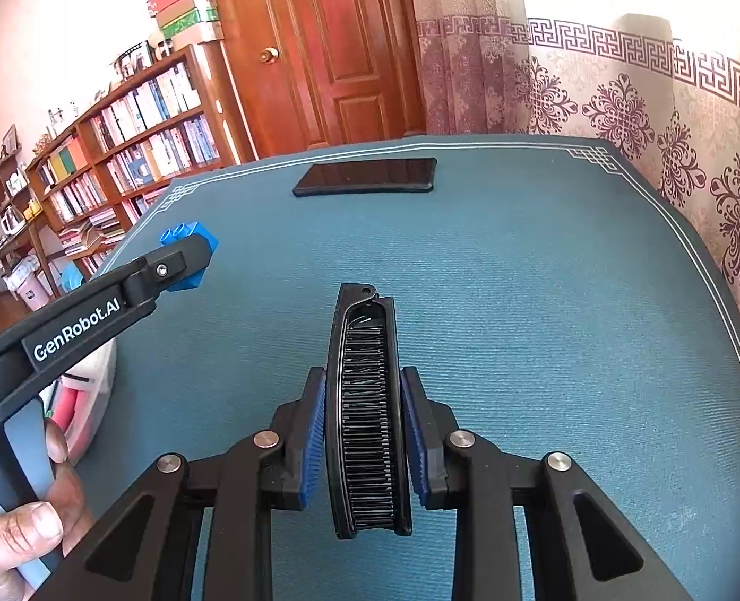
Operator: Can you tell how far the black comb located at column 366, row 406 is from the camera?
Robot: 10.7 cm
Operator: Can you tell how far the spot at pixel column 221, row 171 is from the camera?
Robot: 49.6 cm
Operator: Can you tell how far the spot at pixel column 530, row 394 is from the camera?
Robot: 15.9 cm
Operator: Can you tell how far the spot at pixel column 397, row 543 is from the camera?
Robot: 12.2 cm
